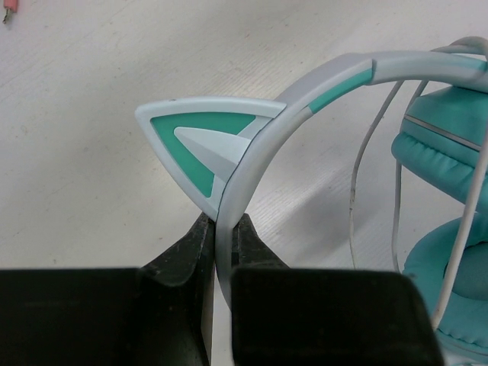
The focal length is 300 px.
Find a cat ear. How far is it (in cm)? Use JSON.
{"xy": [200, 136], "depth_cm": 11.0}
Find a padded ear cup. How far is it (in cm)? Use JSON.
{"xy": [438, 141], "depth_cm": 11.3}
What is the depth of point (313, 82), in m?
0.102
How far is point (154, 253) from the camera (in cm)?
27.8
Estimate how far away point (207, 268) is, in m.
0.087
